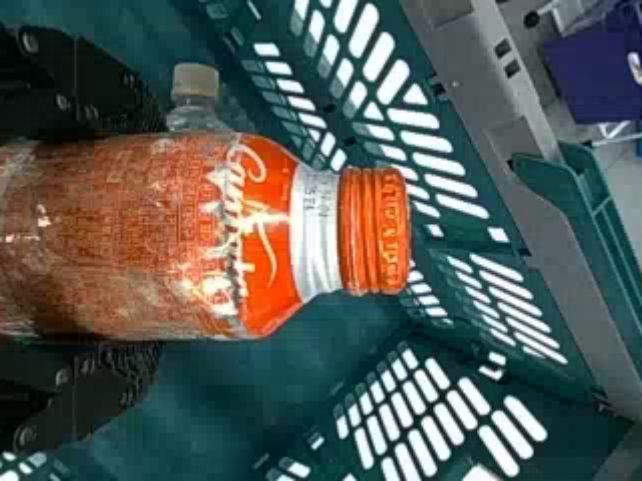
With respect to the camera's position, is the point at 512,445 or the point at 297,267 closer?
the point at 297,267

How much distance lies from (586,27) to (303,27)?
1.421 metres

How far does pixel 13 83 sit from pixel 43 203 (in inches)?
1.36

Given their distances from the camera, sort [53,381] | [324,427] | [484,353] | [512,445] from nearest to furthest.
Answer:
[53,381] → [512,445] → [484,353] → [324,427]

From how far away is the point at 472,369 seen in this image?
0.332 meters

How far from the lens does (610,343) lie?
0.672 feet

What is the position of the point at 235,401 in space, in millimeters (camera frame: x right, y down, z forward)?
(-73, 139, 374)

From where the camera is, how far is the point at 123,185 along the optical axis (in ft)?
0.423

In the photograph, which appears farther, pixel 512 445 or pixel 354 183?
pixel 512 445

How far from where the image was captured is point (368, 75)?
21.8 cm

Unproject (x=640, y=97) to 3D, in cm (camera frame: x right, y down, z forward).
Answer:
(96.3, -43.2, 127.9)

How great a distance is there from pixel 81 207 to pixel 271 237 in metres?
0.058

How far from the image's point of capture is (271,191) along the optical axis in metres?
0.128

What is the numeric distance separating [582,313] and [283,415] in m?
0.273

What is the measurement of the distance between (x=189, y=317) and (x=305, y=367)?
285 mm

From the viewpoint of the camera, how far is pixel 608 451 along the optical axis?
0.739ft

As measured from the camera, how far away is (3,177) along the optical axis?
138 mm

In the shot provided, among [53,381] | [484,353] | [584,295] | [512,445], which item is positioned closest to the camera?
[53,381]

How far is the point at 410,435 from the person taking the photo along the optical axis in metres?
0.315

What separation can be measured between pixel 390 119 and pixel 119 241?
0.153m

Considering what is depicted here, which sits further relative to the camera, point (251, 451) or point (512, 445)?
point (251, 451)

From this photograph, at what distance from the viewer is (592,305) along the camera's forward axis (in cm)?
19.8

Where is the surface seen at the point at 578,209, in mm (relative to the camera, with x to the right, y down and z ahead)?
(101, -12, 167)
